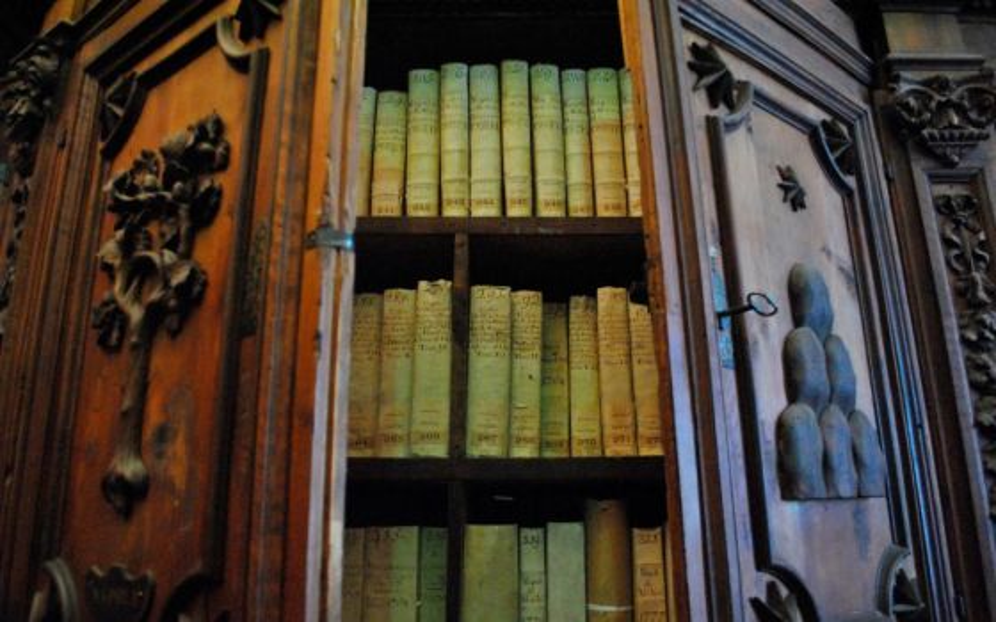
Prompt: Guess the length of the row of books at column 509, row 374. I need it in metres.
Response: about 0.58 m

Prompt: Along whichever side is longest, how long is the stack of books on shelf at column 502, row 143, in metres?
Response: about 0.55 m

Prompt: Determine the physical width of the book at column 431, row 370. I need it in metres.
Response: about 0.07 m

